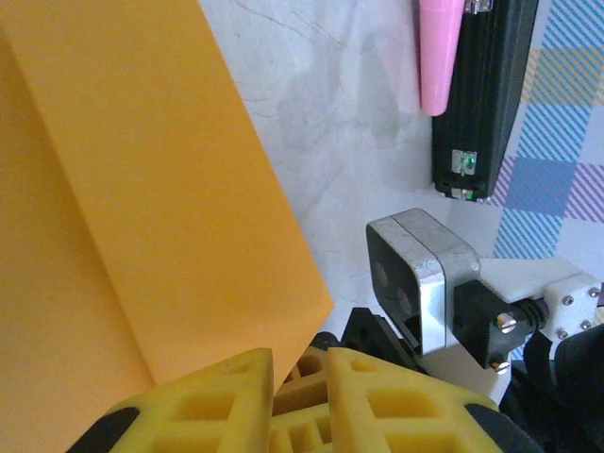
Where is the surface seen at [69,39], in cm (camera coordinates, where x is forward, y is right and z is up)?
(8.5, -5.3, 4.4)

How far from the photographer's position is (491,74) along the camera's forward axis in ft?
1.023

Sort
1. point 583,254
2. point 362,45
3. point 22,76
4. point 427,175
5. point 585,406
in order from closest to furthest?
point 22,76
point 585,406
point 362,45
point 427,175
point 583,254

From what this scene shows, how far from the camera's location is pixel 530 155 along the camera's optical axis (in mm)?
592

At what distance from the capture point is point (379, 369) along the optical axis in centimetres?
7.7

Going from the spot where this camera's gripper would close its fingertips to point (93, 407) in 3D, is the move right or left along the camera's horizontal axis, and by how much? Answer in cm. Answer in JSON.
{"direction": "left", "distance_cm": 6.3}

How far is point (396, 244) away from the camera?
0.443ft

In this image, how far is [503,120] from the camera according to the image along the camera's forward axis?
346mm

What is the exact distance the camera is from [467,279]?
125mm

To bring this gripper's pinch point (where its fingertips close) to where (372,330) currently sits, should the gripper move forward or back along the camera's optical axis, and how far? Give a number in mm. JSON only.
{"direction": "forward", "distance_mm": 82}

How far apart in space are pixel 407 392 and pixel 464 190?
39.6 centimetres

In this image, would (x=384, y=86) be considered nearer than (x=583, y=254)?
Yes

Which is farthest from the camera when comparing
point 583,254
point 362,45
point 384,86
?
point 583,254

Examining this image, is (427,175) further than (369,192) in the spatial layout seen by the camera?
Yes

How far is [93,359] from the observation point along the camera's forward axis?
0.359 ft

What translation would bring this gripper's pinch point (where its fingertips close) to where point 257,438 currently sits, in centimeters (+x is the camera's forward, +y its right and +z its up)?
(-2.8, -0.8, -0.2)

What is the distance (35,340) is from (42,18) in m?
0.077

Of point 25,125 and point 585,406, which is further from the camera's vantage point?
point 585,406

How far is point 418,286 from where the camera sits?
0.407ft

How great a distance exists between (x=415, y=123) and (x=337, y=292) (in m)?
0.179

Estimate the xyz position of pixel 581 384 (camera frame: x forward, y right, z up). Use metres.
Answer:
(0.152, 0.118, -0.065)

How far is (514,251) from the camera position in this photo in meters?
0.609

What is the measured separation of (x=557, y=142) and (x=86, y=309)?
68.1cm

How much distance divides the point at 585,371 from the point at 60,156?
0.664ft

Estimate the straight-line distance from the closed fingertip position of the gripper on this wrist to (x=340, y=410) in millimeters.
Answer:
24

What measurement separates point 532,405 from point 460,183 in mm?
289

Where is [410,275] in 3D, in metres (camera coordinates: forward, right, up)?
(0.127, 0.039, -0.016)
